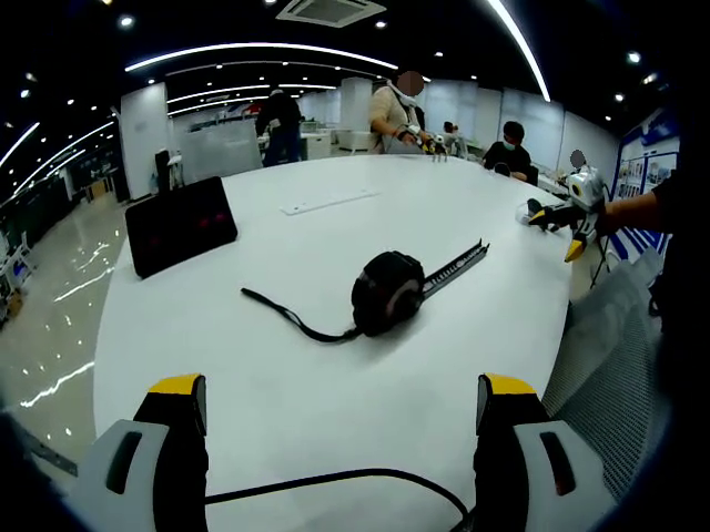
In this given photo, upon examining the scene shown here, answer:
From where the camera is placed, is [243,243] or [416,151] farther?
[416,151]

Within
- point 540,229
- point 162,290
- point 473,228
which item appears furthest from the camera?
point 540,229

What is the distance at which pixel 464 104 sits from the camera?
431.5cm

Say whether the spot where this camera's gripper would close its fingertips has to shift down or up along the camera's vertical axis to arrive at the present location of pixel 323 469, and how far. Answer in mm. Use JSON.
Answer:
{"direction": "down", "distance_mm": 111}

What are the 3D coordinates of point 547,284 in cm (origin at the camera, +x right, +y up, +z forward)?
(41.1, -2.9, 36.1)

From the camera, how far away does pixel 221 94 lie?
4262mm

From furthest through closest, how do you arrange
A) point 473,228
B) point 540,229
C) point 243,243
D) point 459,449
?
point 540,229, point 473,228, point 243,243, point 459,449

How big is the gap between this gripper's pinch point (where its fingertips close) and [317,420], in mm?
111

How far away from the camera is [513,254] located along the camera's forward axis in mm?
450

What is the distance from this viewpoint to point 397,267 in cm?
23.3

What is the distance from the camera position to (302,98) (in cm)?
560.4

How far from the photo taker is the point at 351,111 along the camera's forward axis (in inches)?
206.48

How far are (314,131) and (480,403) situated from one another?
5.151 m

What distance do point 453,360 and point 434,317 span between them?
0.234 feet

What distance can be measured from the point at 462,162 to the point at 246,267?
1926 mm

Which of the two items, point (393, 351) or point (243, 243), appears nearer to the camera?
point (393, 351)

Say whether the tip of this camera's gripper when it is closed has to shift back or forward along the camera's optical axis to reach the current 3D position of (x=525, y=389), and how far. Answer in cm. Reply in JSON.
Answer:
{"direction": "back", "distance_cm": 4.0}

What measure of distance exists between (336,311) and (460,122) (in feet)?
21.097

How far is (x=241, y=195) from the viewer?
691 mm

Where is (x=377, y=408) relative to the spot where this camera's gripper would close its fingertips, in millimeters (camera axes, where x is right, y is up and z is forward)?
(23, -74, 82)

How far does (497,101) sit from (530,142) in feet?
4.189

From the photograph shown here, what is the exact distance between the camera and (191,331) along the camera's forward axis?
0.827 ft

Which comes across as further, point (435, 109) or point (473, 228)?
point (435, 109)

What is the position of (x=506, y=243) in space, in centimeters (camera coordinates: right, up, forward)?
(39.1, 6.8, 49.4)

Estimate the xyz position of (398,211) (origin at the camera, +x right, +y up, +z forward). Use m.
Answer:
(0.128, 0.156, 0.596)

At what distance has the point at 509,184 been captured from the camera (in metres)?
1.189

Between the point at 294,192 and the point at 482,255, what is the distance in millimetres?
563
